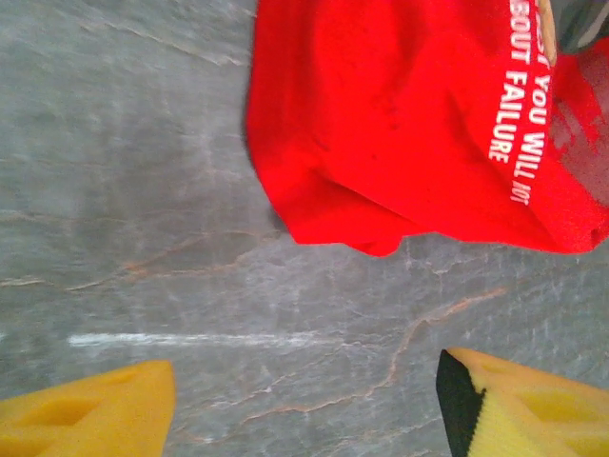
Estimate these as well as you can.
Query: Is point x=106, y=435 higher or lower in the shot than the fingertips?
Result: Lower.
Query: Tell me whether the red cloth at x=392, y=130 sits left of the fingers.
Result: No.
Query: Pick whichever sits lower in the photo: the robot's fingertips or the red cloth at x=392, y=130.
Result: The robot's fingertips.
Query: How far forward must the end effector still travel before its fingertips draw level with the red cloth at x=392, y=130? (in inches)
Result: Approx. 4.1 inches.
